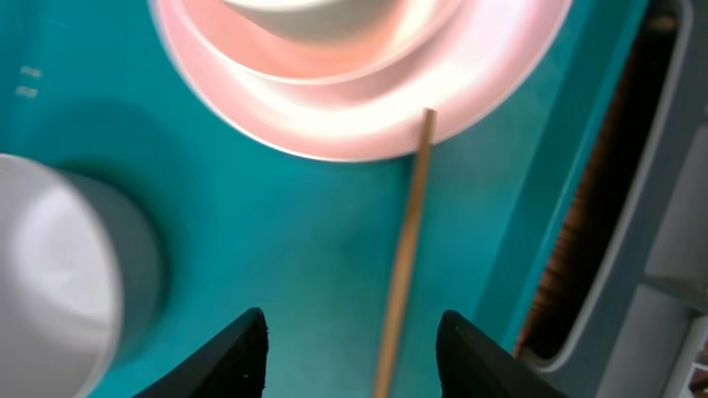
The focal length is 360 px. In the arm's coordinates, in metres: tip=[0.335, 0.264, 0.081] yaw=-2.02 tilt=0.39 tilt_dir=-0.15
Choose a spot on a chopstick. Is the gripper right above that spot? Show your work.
Chopstick: pixel (402, 274)
Going straight down, the gripper lands at: (372, 258)
Offset right in the picture ≈ 0.015 m
Offset up in the picture ≈ -0.007 m
Picture right, in the arm's axes = (cos(yaw), sin(yaw)) = (cos(-2.02), sin(-2.02)) = (-0.434, -0.901)
Picture up, in the arm's axes = (-sin(yaw), cos(yaw)) = (0.901, -0.434)
Move = offset right · picture right + offset up · picture up = 0.015 · (-0.434, -0.901) + (-0.007) · (0.901, -0.434) = (-0.013, -0.010) m
Goal = tip + move = (0.335, 0.264) + (-0.013, -0.010) = (0.322, 0.254) m
Length of the move = √((-0.013)² + (-0.010)²) = 0.016 m
Lined up (within 0.02 m)? 0.016 < 0.02, so yes
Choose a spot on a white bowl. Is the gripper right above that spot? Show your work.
White bowl: pixel (80, 258)
Going straight down, the gripper lands at: (372, 258)
Offset right in the picture ≈ -0.164 m
Offset up in the picture ≈ -0.006 m
Picture right, in the arm's axes = (cos(yaw), sin(yaw)) = (cos(-2.02), sin(-2.02)) = (-0.434, -0.901)
Picture up, in the arm's axes = (-sin(yaw), cos(yaw)) = (0.901, -0.434)
Move = offset right · picture right + offset up · picture up = -0.164 · (-0.434, -0.901) + (-0.006) · (0.901, -0.434) = (0.066, 0.150) m
Goal = tip + move = (0.335, 0.264) + (0.066, 0.150) = (0.401, 0.414) m
Length of the move = √(0.066² + 0.150²) = 0.164 m
Lined up (within 0.02 m)? 0.164 ≥ 0.02, so no
